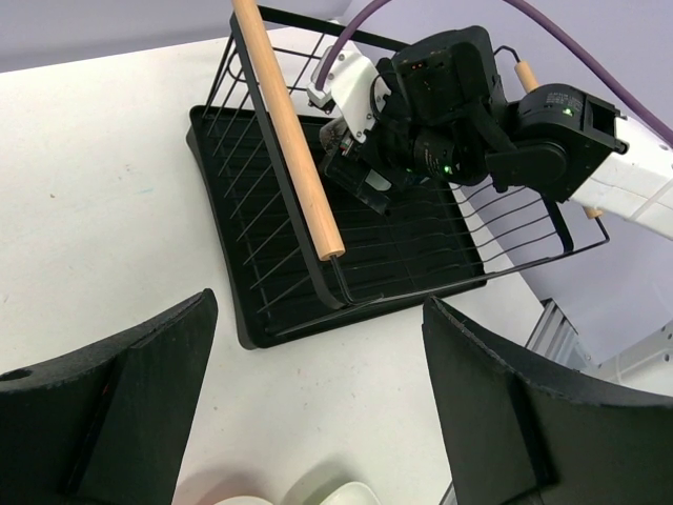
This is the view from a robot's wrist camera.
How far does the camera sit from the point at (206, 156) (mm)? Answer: Estimated at 473 mm.
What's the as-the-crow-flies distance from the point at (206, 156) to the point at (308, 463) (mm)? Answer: Straight line: 363 mm.
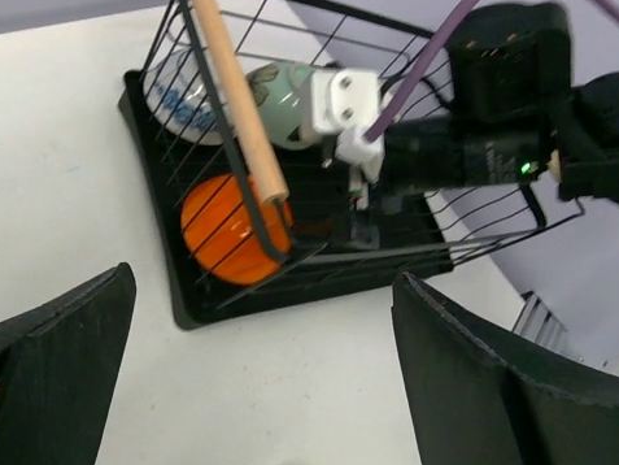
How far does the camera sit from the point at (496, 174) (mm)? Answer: Estimated at 350 mm.
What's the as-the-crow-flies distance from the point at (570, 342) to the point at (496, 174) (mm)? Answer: Straight line: 677 mm.
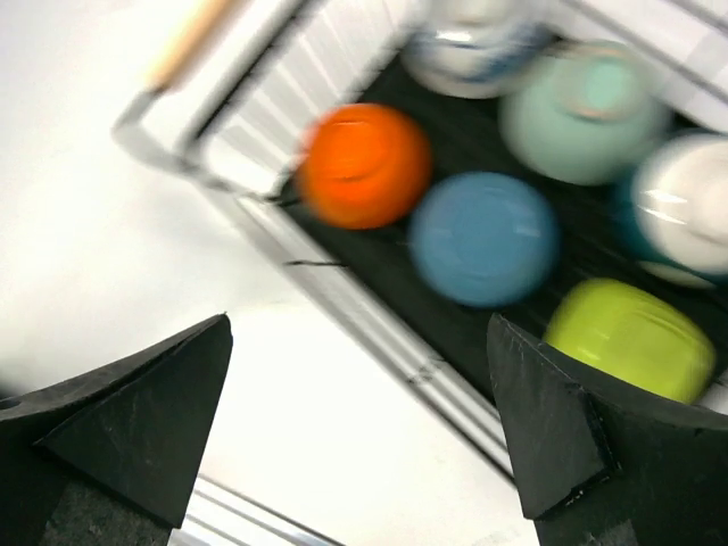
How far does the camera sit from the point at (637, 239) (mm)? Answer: Estimated at 328 mm.
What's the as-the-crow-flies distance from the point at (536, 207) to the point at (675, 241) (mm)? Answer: Straight line: 98 mm.
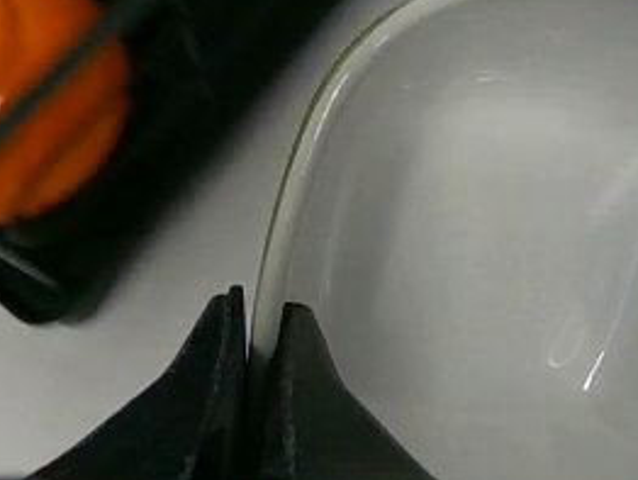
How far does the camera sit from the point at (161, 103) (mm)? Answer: Estimated at 427 mm.
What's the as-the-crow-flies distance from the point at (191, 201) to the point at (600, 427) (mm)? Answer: Straight line: 302 mm.
